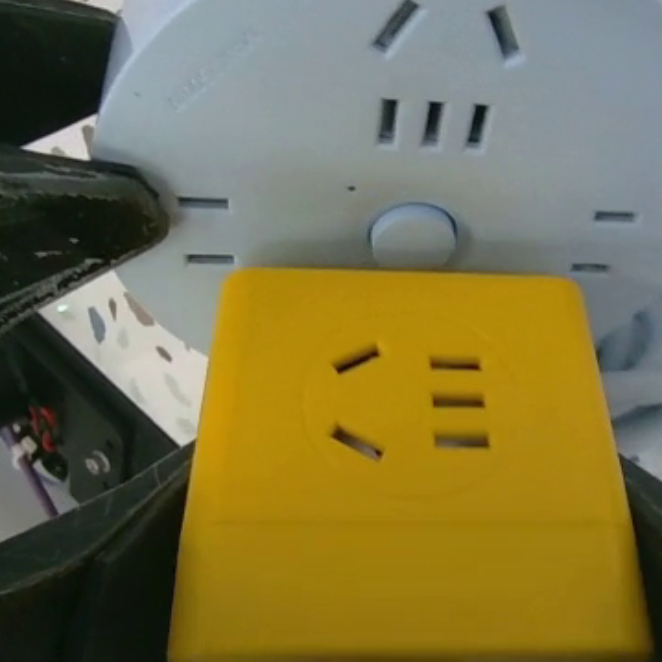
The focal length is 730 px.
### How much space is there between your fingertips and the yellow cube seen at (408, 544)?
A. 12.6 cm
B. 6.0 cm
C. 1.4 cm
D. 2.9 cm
B

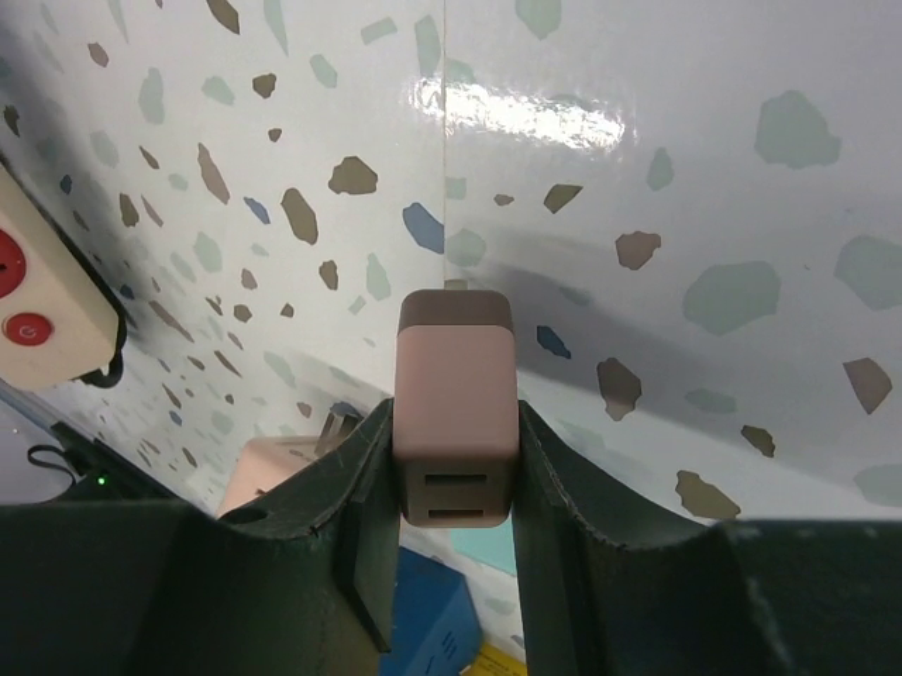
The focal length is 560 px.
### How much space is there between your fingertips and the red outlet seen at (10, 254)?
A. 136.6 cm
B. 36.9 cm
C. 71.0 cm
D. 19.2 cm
D

